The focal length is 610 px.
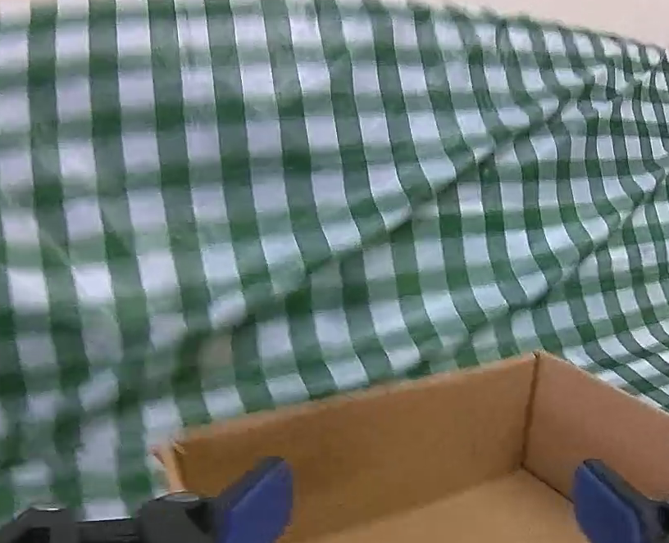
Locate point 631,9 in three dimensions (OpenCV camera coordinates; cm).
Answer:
(52.0, -49.6, 94.6)

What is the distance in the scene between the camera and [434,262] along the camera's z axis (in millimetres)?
665

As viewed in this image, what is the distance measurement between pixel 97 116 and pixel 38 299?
0.179 metres

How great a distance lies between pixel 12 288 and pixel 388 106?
42.4 centimetres

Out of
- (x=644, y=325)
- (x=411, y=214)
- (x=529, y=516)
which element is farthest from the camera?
(x=644, y=325)

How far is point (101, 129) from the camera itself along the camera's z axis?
1.770 feet

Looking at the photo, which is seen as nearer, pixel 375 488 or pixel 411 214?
pixel 375 488

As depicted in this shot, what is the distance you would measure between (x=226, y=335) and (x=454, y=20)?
18.21 inches

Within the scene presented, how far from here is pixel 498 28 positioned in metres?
0.728

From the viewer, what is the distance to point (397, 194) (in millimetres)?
639

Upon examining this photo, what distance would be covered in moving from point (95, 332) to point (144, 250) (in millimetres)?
88

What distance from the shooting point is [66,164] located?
0.525 m

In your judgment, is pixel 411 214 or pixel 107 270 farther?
pixel 411 214

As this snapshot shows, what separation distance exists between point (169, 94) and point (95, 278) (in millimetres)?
187

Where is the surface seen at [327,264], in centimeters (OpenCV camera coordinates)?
(-0.7, -0.6, 59.7)

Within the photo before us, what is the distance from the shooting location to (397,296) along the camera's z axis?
0.647 m

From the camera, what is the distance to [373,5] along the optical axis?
66.0cm

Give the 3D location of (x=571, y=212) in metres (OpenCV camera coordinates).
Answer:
(0.301, -0.080, 0.741)

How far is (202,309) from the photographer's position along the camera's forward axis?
1.805 feet

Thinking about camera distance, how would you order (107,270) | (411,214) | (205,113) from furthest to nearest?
(411,214), (205,113), (107,270)

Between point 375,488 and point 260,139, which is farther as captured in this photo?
point 260,139

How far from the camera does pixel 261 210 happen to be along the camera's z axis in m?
0.596

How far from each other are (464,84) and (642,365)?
1.342ft
